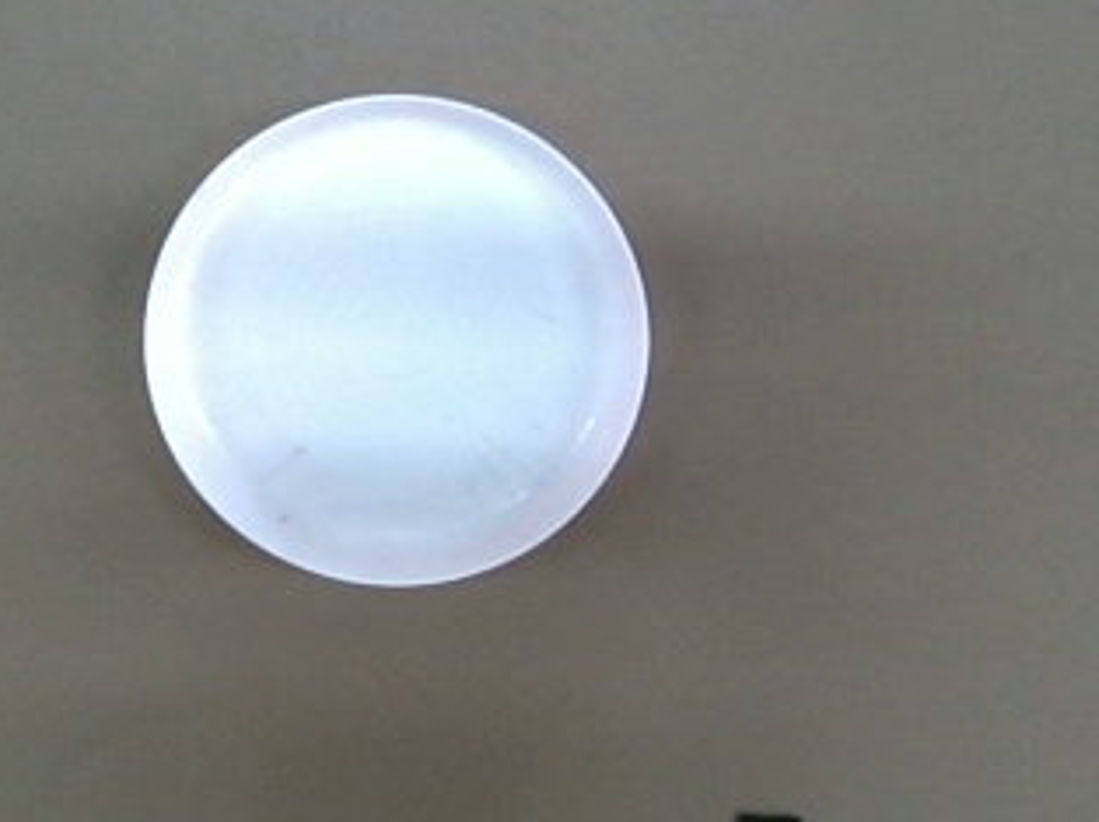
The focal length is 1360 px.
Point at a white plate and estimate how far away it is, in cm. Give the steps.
Pixel: (397, 334)
Endpoints: (145, 341), (649, 341)
Apparent size = 649 - 145 = 504 px
Actual size ≈ 18.5 cm
Depth = focal length × actual size / apparent size = 1360 × 18.5 / 504 = 49.9 cm
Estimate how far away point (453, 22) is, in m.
0.49
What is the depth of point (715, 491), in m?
0.53
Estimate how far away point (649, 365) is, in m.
0.52
